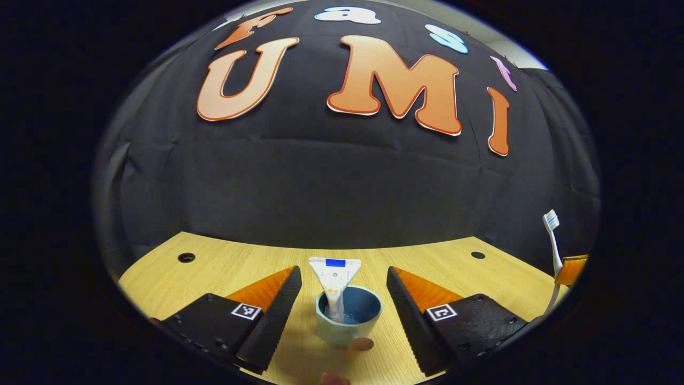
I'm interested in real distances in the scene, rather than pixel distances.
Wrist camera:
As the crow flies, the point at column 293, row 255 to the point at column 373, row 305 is 30.1 centimetres.
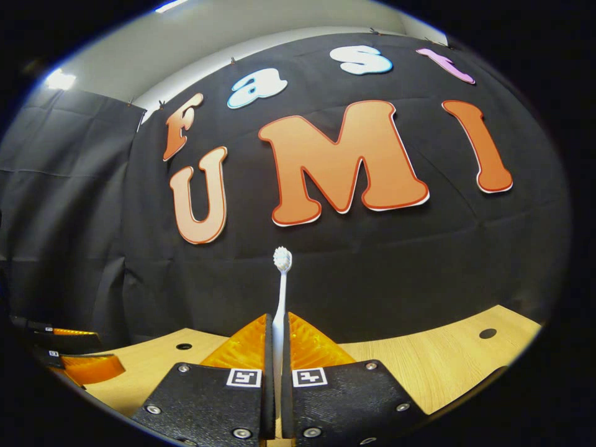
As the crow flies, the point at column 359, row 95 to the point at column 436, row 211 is 37.4 centimetres.
